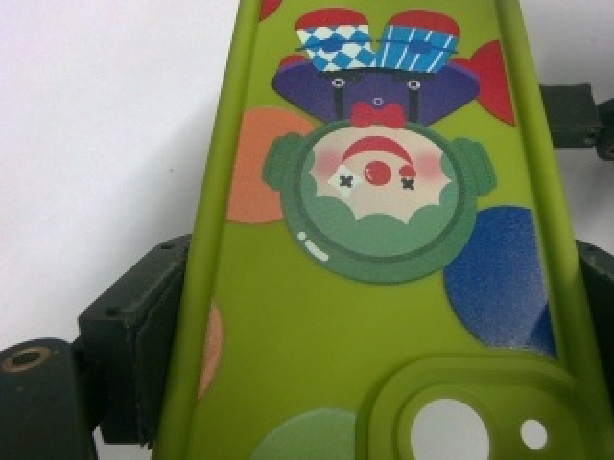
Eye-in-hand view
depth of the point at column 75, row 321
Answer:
approx. 6.3 inches
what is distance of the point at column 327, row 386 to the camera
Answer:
approx. 2.7 inches
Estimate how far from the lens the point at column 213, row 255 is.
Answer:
approx. 3.0 inches
